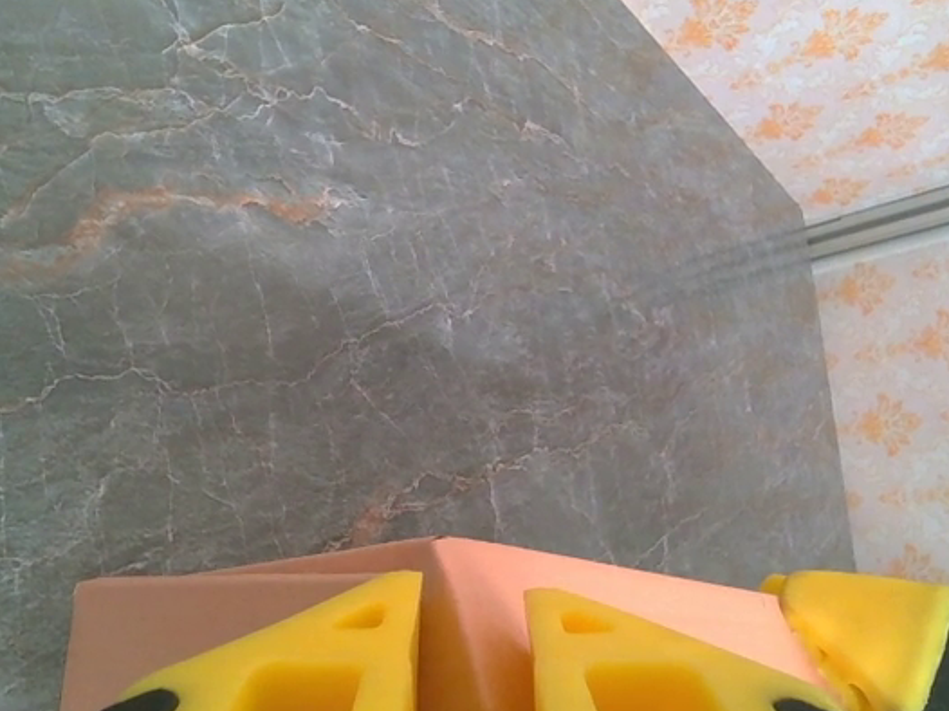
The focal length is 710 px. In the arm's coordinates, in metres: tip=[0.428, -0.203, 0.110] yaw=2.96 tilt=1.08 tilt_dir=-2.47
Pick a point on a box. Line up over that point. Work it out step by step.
Box: pixel (672, 609)
Spot straight below the gripper: (472, 619)
Error right in the picture ≈ 0.060 m
Error up in the picture ≈ -0.002 m
Picture right, in the arm's axes = (cos(yaw), sin(yaw)) = (cos(2.96), sin(2.96)) = (-0.984, 0.181)
Picture up, in the arm's axes = (-sin(yaw), cos(yaw)) = (-0.181, -0.984)
Move = error right × picture right + error up × picture up = 0.060 × (-0.984, 0.181) + (-0.002) × (-0.181, -0.984) = (-0.059, 0.013) m
Goal = tip + move = (0.428, -0.203) + (-0.059, 0.013) = (0.369, -0.190) m
Length of the move = √((-0.059)² + 0.013²) = 0.060 m
Lined up already (within 0.02 m)? 0.060 ≥ 0.02, so no
